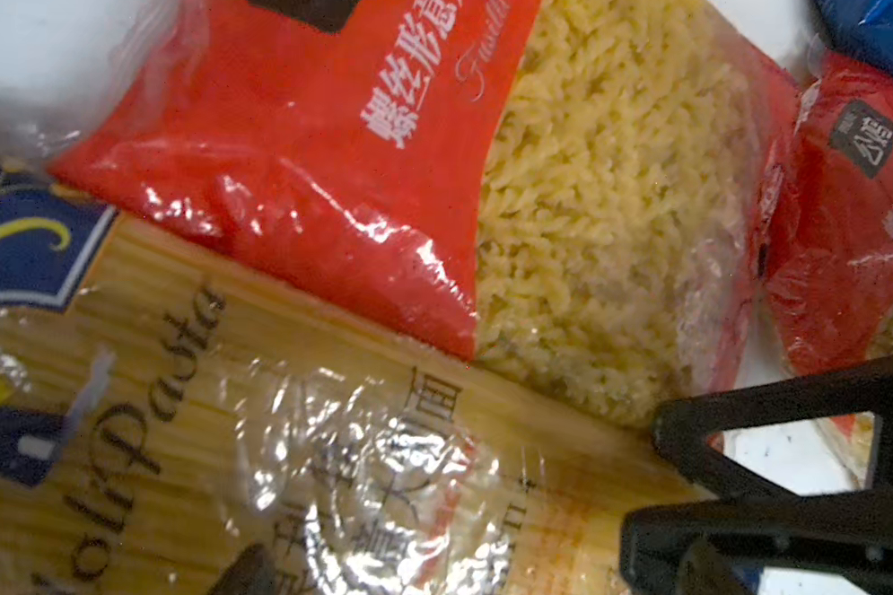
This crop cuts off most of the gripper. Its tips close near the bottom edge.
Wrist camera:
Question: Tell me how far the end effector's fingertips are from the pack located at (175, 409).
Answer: 6.3 centimetres

